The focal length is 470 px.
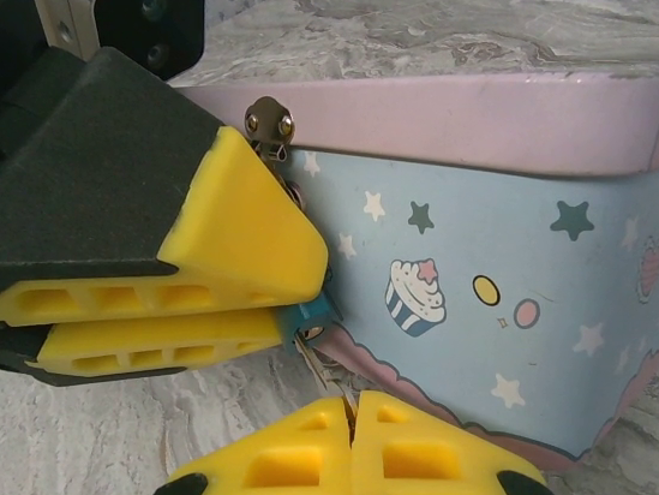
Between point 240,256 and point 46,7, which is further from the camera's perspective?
point 46,7

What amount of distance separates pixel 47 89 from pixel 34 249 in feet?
0.118

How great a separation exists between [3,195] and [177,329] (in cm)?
5.2

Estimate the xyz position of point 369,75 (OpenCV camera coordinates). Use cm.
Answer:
(3.7, -15.9, 43.0)

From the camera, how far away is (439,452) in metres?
0.071

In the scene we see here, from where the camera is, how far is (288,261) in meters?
0.100

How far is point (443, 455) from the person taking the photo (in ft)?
0.231

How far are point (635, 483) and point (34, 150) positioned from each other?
19.2 centimetres

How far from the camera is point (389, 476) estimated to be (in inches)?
2.86

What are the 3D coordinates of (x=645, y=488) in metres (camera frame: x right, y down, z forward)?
(0.103, 0.079, 0.149)

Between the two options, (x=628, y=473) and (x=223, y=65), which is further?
(x=223, y=65)

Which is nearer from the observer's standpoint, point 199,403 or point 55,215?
point 55,215

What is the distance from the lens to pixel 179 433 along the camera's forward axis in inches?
8.23

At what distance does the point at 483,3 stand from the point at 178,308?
518 mm

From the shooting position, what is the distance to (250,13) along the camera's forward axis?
2.228 ft

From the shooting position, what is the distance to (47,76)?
0.093 metres

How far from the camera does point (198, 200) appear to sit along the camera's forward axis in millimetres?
87
